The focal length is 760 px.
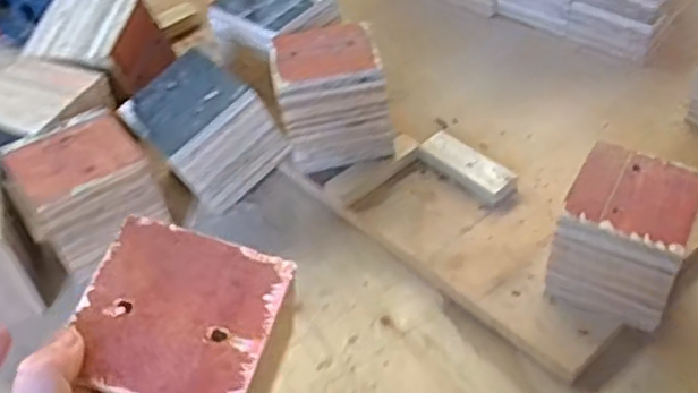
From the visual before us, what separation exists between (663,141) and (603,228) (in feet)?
0.79

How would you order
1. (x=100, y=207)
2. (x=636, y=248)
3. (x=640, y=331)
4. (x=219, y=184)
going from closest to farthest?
1. (x=636, y=248)
2. (x=640, y=331)
3. (x=100, y=207)
4. (x=219, y=184)

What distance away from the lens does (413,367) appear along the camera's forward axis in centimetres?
57.9

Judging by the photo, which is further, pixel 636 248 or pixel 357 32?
pixel 357 32

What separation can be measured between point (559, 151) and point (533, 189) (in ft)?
0.18

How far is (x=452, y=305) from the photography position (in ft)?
2.02

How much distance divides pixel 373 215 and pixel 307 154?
81mm

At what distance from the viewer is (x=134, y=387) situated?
0.36m

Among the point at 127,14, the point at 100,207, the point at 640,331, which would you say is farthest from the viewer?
the point at 127,14

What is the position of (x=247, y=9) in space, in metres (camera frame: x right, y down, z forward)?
(-0.096, -0.179, 0.760)

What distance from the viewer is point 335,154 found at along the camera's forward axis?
694mm

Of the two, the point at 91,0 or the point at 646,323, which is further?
the point at 91,0

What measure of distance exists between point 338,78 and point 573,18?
1.121 feet

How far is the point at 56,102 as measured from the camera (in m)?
0.71

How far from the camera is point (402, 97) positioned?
797mm

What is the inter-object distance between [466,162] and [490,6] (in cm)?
29.0

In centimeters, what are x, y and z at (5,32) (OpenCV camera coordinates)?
(-40.6, -19.4, 96.7)

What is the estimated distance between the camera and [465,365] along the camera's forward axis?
575 mm

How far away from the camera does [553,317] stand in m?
0.57

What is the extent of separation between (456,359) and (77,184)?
32.9 cm

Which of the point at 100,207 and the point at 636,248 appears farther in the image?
the point at 100,207

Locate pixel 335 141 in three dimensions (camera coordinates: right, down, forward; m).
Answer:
(-0.011, -0.049, 0.683)

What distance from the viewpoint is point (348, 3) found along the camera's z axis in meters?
0.96
